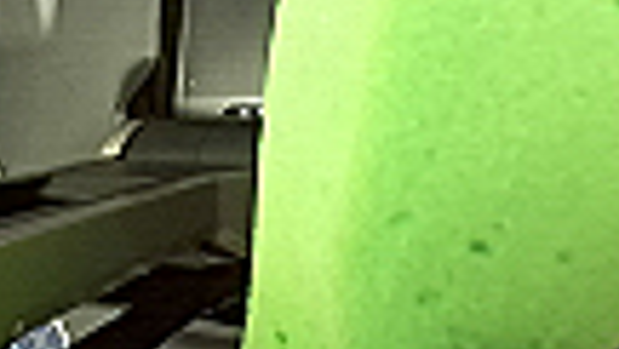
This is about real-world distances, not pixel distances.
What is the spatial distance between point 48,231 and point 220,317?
297mm

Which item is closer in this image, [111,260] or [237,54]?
[111,260]

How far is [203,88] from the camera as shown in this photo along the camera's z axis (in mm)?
479

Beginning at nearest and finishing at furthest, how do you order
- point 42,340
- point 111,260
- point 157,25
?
point 111,260 → point 157,25 → point 42,340

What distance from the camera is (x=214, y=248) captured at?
246 mm

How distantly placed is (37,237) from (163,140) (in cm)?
23.1

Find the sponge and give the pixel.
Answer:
(512, 134)

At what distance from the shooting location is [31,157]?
513mm

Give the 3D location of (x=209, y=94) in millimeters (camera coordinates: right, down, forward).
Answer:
(-96, -77, 476)

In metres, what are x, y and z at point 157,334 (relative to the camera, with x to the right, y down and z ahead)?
(-0.064, 0.067, 0.213)

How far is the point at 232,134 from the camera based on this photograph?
0.353m

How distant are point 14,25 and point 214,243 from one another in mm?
429

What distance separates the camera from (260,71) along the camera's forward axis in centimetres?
46.1

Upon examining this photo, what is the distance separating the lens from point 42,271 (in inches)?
5.73

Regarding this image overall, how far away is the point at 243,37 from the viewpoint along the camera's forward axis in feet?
1.540

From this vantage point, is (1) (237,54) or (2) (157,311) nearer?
(2) (157,311)

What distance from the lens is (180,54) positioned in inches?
19.14

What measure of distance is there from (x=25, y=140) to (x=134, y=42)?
0.536 ft
